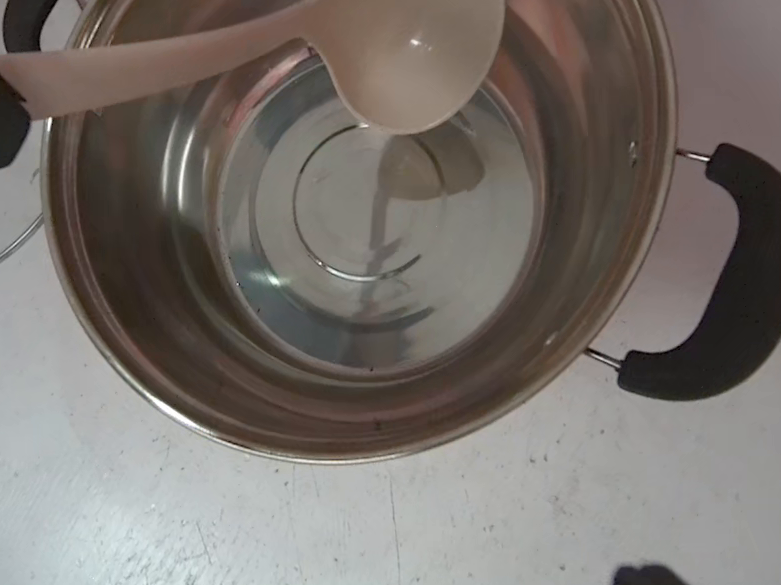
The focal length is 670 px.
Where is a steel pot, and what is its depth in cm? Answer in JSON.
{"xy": [334, 288], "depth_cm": 38.3}
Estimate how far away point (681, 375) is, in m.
0.225
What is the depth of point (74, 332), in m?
0.416
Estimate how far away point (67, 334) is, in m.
0.416
